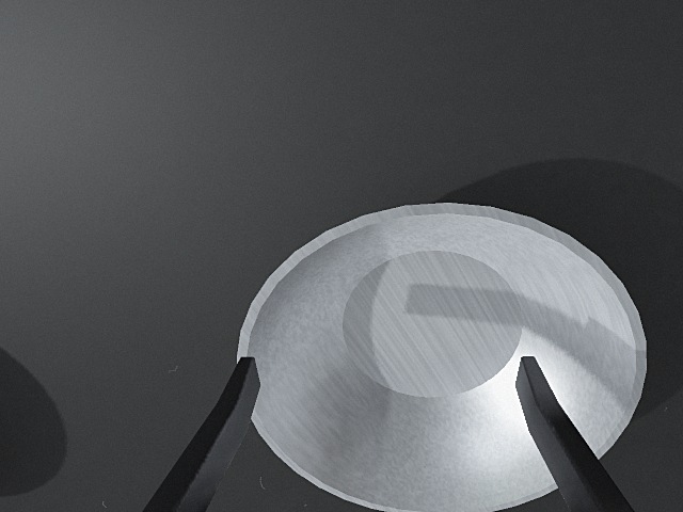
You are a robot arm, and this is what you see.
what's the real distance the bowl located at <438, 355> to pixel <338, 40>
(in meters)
0.118
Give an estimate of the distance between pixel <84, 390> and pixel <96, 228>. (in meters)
0.085
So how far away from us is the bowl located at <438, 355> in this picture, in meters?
0.179
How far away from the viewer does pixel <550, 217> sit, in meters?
0.151
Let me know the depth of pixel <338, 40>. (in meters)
0.136
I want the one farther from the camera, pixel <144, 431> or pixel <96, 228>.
pixel <144, 431>
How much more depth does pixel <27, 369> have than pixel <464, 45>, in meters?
0.083
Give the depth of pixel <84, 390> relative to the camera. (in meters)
0.217
